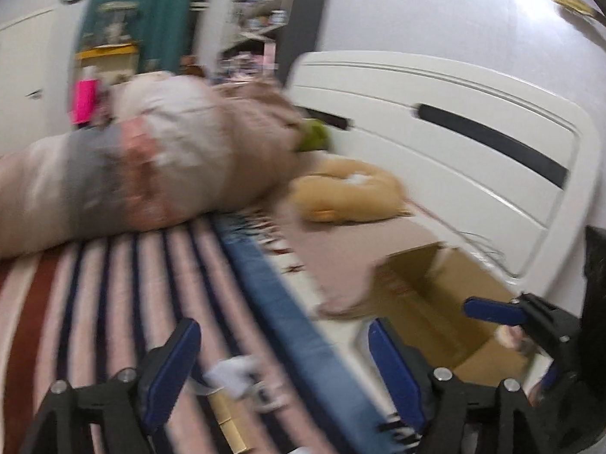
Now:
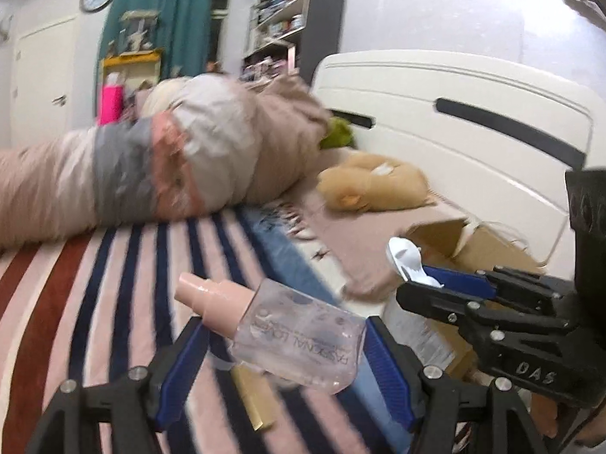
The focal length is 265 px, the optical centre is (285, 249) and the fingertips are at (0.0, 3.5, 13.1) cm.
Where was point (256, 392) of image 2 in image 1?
[235, 417]
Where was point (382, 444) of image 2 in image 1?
out of view
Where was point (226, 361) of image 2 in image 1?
[205, 386]
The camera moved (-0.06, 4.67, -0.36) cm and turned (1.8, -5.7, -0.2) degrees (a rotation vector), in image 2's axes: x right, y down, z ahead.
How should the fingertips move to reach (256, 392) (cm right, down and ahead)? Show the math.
Same point in image 1: (235, 417)
Lens distortion: too large to triangulate
Depth ≈ 26.7 cm
Right of the camera ≈ -3.3 cm
Down from the camera ≈ 16.1 cm
From the fingertips = (right, down, depth) − fingertips = (-3.3, 16.1, 26.7) − (0.0, 3.5, 13.1) = (-3.3, 12.6, 13.6) cm
Between the fingers? no
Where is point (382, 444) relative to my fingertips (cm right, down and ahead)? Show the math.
Same point in image 1: out of view, so can't triangulate
Depth ≈ 22.6 cm
Right of the camera ≈ 11.0 cm
Down from the camera ≈ 22.1 cm
From the fingertips = (right, down, depth) − fingertips = (11.0, 22.1, 22.6) − (0.0, 3.5, 13.1) = (11.0, 18.6, 9.5) cm
Between the fingers? no
